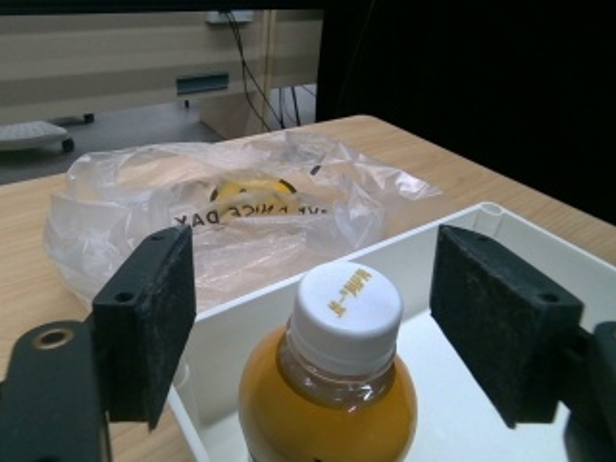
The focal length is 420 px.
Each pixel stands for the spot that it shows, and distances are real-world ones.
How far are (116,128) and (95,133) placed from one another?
4.56 inches

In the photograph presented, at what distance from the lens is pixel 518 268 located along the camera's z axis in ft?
0.278

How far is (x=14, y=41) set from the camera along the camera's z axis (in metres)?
1.119

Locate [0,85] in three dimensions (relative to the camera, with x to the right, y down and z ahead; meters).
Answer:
(-0.909, -0.432, 1.151)

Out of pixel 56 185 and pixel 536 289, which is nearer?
pixel 536 289

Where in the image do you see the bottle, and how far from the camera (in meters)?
(328,384), 0.096 meters

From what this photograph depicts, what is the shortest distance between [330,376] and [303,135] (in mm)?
344

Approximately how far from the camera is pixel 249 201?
16.70 inches

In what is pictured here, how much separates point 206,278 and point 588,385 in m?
0.190

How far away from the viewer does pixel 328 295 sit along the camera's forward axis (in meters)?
0.097

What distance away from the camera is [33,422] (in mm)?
46

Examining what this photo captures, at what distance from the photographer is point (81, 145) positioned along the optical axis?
5.941 ft

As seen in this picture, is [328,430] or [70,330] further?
[328,430]

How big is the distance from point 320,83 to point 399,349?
1.385 metres

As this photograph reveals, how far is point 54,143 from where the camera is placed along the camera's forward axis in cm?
179.9

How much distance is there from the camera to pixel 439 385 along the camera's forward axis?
29.3cm

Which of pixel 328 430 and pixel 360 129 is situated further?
pixel 360 129

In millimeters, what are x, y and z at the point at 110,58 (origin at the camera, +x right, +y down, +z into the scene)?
(-644, -563, 1305)
